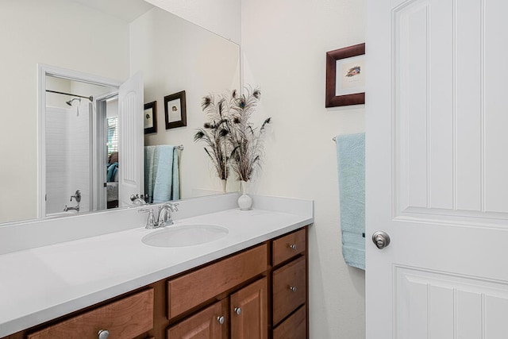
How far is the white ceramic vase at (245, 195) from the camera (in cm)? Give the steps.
Opposite edges: (245, 181), (245, 210)
Real span ≈ 19.4 cm
Apparent span = 210 - 181 = 29 px
Focal length ≈ 290 px
Distance from the camera = focal length × real span / apparent span = 290 × 19.4 / 29 = 194.0 cm
